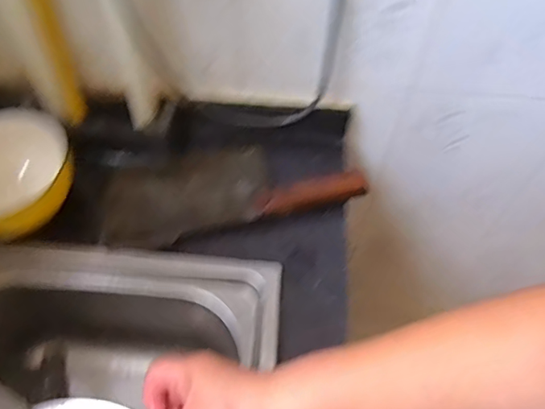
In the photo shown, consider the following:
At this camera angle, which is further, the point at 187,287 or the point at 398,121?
the point at 398,121

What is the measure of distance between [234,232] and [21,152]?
240 millimetres

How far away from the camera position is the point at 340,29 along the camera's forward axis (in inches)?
21.20

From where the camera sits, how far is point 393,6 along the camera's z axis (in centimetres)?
51.4

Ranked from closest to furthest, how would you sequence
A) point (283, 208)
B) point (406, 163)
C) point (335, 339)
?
point (335, 339) → point (283, 208) → point (406, 163)

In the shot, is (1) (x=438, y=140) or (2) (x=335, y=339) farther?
(1) (x=438, y=140)

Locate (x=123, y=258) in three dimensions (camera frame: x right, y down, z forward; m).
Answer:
(-0.162, 0.058, 0.545)

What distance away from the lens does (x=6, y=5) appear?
503mm

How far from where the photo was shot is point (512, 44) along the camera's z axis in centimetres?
55.1

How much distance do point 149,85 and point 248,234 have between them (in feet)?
0.689

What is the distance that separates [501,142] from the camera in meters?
0.684

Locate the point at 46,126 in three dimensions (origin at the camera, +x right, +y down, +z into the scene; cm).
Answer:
(-24.2, -8.4, 53.5)

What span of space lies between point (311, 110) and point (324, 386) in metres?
0.363

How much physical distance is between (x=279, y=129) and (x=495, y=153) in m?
0.298

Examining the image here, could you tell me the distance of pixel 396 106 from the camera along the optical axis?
623 millimetres

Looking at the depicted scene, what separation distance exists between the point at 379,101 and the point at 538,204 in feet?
1.072

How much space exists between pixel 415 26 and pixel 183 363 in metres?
0.398

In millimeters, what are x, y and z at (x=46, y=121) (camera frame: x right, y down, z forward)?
(-242, -89, 536)

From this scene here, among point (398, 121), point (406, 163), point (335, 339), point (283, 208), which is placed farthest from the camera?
point (406, 163)

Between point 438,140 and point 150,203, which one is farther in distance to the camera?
point 438,140

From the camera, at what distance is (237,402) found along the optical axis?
1.106 ft

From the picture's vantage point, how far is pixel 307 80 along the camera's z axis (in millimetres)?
588

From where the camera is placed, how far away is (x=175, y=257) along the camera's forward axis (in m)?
0.545
